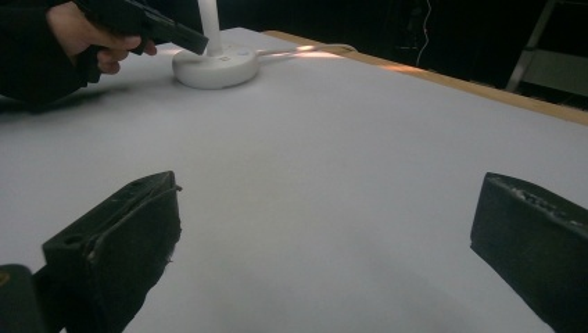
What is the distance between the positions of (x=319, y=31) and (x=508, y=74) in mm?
884

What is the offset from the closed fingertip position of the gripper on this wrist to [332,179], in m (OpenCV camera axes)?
(0.024, 0.002, 0.141)

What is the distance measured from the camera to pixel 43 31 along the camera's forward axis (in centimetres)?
30.4

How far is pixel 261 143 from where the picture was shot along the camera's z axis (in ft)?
0.971

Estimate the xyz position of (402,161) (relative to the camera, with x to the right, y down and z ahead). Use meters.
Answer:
(0.100, -0.005, 0.274)

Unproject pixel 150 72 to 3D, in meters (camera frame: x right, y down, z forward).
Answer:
(-0.208, -0.138, 0.438)

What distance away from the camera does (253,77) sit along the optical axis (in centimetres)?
41.4

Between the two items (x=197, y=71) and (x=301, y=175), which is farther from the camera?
(x=197, y=71)

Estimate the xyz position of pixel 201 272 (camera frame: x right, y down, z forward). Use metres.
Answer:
(-0.056, 0.065, 0.184)

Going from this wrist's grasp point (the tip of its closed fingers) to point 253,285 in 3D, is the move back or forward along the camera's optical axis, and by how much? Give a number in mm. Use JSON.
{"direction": "forward", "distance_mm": 66}

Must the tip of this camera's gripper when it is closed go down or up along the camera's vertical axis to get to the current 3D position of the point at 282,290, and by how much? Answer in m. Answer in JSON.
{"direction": "down", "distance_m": 0.064}

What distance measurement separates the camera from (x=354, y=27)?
1.541m

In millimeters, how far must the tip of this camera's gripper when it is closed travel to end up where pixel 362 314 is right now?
94

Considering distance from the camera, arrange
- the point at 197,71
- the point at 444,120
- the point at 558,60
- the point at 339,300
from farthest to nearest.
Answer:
1. the point at 558,60
2. the point at 197,71
3. the point at 444,120
4. the point at 339,300

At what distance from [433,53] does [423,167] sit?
1.398 m

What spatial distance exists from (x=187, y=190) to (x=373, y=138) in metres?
0.184

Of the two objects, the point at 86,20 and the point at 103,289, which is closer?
the point at 103,289

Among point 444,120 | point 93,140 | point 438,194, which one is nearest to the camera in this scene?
point 438,194

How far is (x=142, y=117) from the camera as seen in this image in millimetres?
336

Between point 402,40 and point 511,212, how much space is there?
164.8cm

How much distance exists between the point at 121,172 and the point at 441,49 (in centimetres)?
150.5

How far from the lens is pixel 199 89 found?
1.291 ft

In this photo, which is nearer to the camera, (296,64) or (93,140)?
(93,140)

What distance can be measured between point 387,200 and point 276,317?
12.2 centimetres

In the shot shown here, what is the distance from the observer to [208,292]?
174 mm

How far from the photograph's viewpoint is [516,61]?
3.671 feet

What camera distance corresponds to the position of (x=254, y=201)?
0.763 feet
